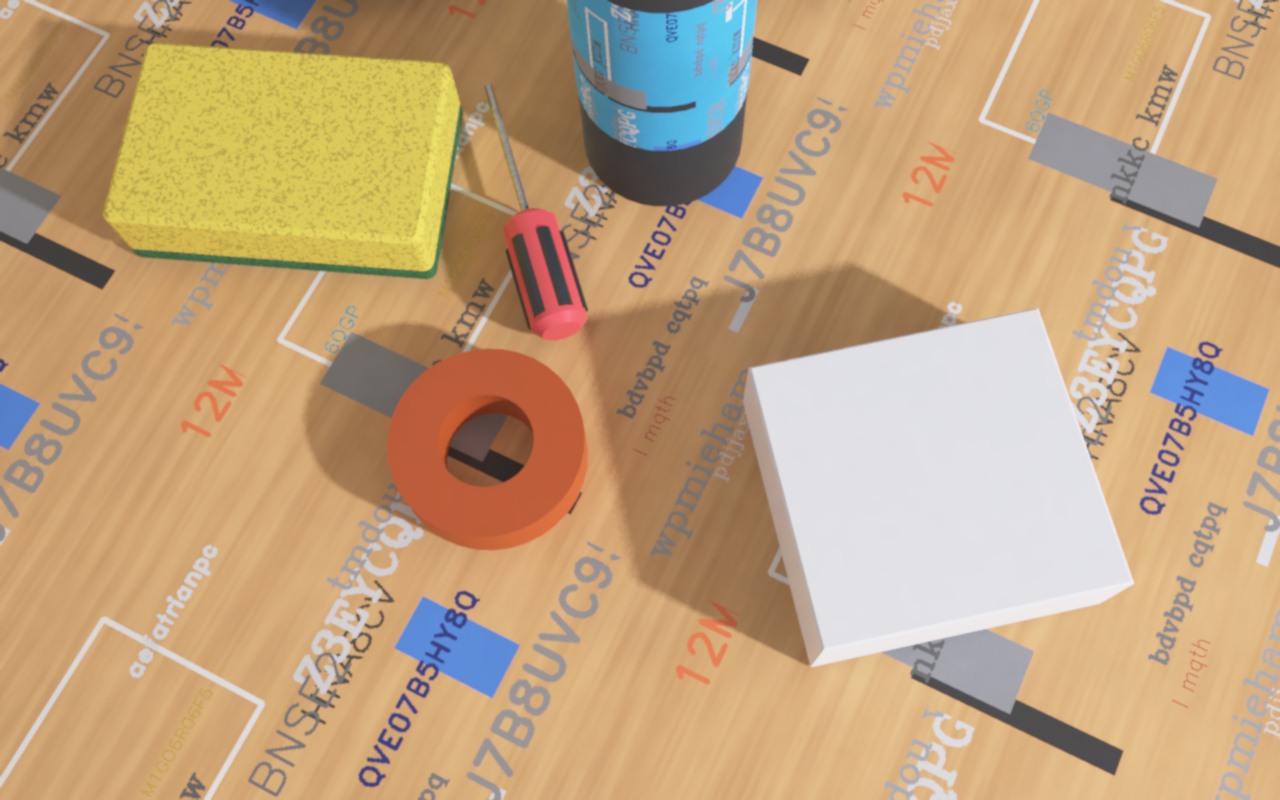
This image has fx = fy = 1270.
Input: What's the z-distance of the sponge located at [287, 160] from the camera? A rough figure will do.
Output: Its depth is about 0.44m.
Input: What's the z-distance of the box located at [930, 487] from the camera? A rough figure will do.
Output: Its depth is about 0.40m.
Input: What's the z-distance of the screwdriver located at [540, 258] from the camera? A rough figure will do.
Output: Its depth is about 0.44m.
